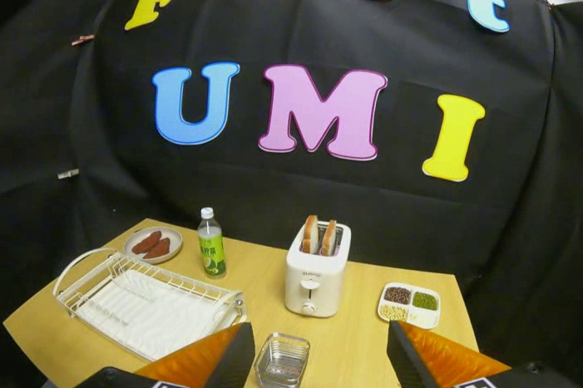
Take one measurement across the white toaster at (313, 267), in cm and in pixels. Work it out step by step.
True size ≈ 11.3 cm
Edge pixels: (286, 262), (343, 273)
Size in the image = √((343 − 286)² + (273 − 262)²) = 58 px
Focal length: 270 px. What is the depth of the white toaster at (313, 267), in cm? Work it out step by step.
Distance = focal length × true size ÷ size in the image = 270 × 11.3 ÷ 58 = 52.6 cm
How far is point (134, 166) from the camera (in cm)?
83.3
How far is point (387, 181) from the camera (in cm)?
77.4
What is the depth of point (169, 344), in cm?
41.6
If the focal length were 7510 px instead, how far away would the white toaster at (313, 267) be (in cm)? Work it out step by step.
Distance = focal length × true size ÷ size in the image = 7510 × 11.3 ÷ 58 = 1463.2 cm
